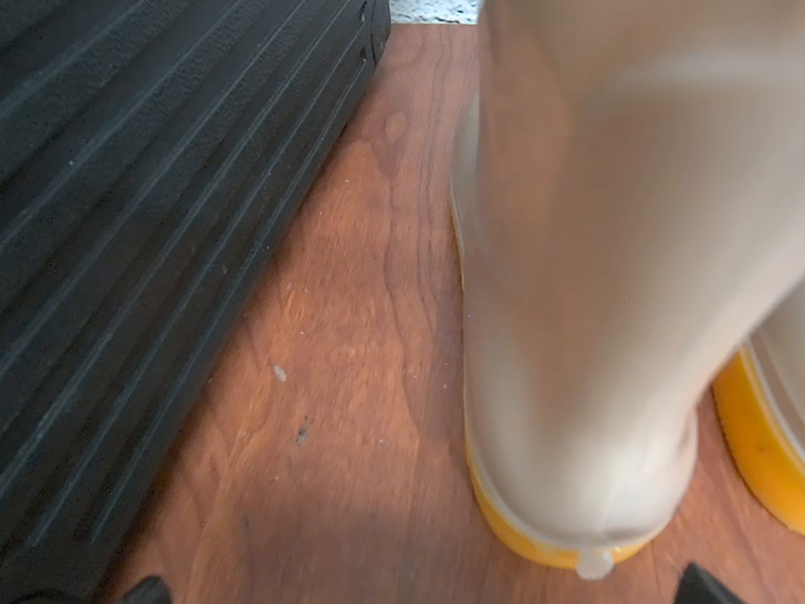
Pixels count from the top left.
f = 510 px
What distance along the pointing axis separates the jaws from the black case at x=17, y=161? Reply in plain English. The forward distance from the fingertips along the gripper's pointing direction to the black case at x=17, y=161 is 40 mm.
What left-right and up-down translation of the end effector aligns it with the black case at x=17, y=161, leaving depth alone? Reply in plain English. The in-plane displacement between the gripper axis and the black case at x=17, y=161 amounts to 82 mm to the left and 65 mm up.
